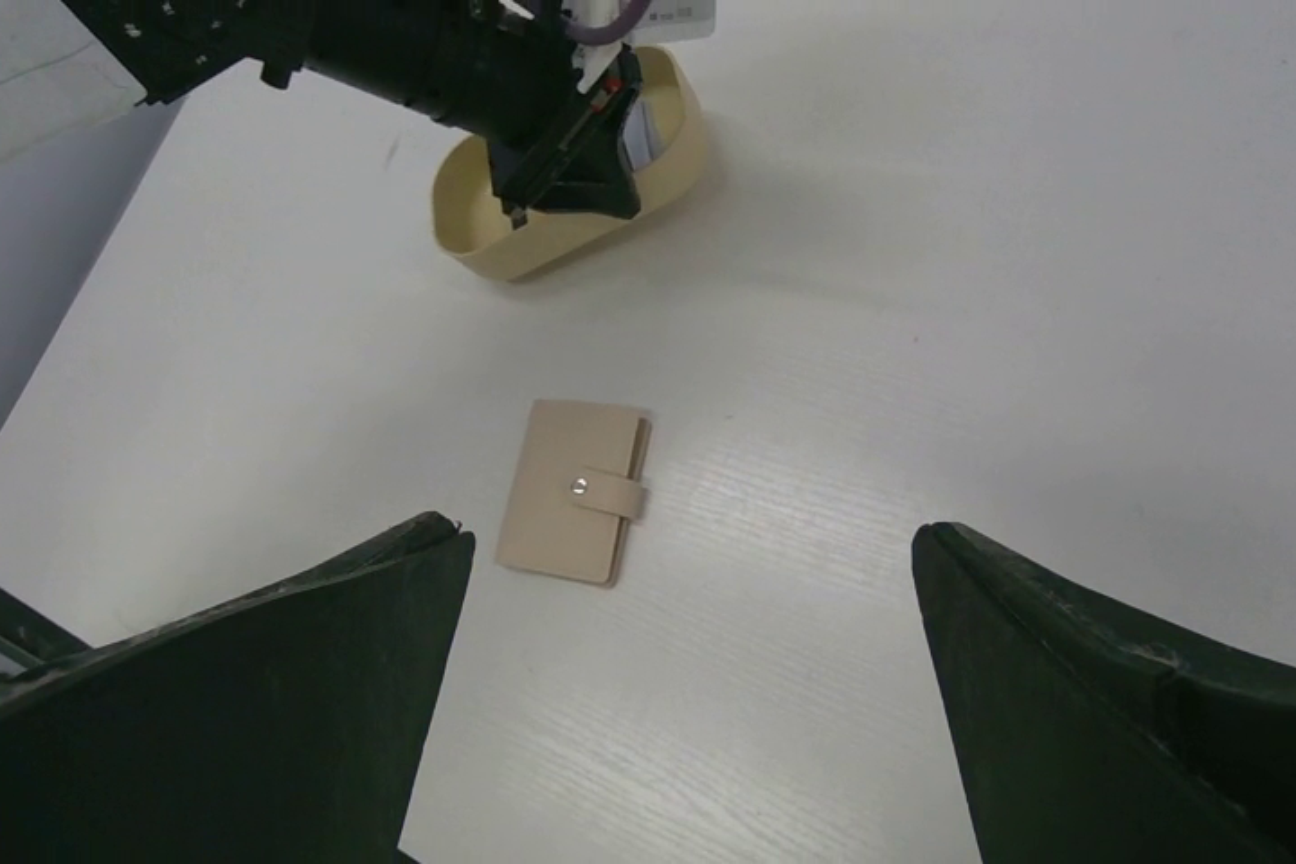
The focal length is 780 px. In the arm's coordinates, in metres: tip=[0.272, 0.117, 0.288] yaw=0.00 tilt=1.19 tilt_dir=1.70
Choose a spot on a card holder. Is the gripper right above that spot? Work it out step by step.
Card holder: pixel (576, 490)
Spot straight below the gripper: (857, 616)
Error right in the image ≈ -0.161 m
Error up in the image ≈ 0.074 m
Image right, in the arm's axes = (cos(yaw), sin(yaw)) = (cos(0.00), sin(0.00)) = (1.000, 0.000)
Image up, in the arm's axes = (-sin(yaw), cos(yaw)) = (0.000, 1.000)
Move = error right · image right + error up · image up = -0.161 · (1.000, 0.000) + 0.074 · (0.000, 1.000) = (-0.161, 0.074) m
Goal = tip + move = (0.272, 0.117) + (-0.161, 0.074) = (0.111, 0.191) m
Distance to move = √((-0.161)² + 0.074²) = 0.177 m
Lined up (within 0.02 m)? 0.177 ≥ 0.02, so no
